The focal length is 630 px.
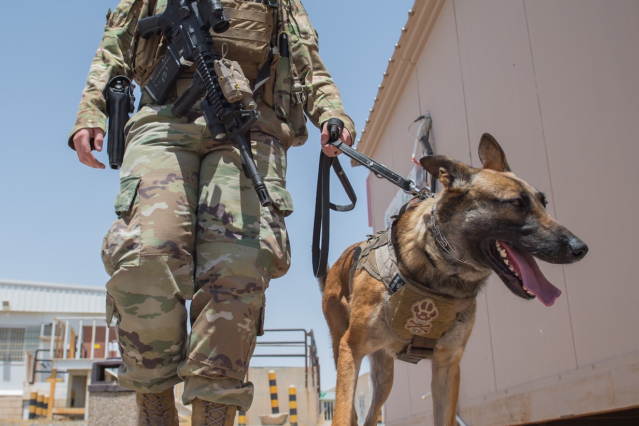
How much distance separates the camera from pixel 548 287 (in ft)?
8.14

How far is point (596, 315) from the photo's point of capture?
4.08m

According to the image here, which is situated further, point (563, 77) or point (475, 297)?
point (563, 77)

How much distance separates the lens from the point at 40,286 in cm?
2857

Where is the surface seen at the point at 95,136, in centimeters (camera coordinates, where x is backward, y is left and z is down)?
(-270, 98, -34)

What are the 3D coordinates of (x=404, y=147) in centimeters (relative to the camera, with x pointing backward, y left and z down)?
(-796, -106, -82)

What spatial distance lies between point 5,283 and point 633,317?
29.2 m

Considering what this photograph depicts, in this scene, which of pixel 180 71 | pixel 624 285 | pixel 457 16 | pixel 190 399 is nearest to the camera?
pixel 190 399

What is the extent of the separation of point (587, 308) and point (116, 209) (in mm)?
3105

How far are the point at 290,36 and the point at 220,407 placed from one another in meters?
1.82

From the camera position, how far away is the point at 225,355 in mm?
2400

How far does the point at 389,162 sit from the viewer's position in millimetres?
8575

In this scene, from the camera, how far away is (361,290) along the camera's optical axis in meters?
2.99

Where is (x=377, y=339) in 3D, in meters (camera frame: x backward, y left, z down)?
(-2.86, -0.26, 0.57)

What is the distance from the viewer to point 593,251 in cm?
409

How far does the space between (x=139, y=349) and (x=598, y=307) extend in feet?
9.64

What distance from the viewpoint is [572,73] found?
14.0ft

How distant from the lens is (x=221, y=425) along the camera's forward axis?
2379 millimetres

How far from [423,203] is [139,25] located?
1653 millimetres

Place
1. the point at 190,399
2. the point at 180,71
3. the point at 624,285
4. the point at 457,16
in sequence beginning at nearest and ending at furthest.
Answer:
the point at 190,399, the point at 180,71, the point at 624,285, the point at 457,16

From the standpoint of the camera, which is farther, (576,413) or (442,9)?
(442,9)

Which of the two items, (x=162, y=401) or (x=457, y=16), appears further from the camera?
(x=457, y=16)

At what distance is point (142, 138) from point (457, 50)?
4334 millimetres
